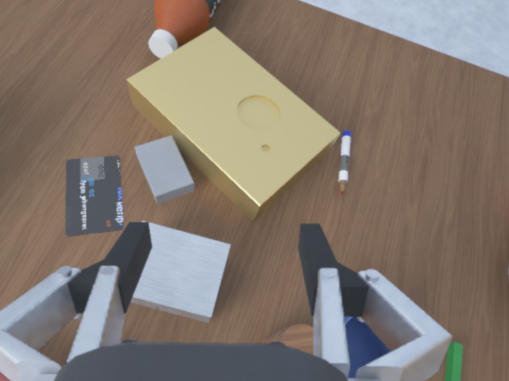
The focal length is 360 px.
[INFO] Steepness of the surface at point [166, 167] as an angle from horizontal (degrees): 0°
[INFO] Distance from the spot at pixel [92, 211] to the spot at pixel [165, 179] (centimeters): 7.9 cm
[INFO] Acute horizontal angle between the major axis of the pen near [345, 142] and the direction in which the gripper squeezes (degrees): 80°
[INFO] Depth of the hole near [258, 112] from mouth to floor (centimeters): 0.3 cm
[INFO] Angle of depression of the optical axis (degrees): 62°
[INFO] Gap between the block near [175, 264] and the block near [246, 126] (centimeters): 4.8 cm
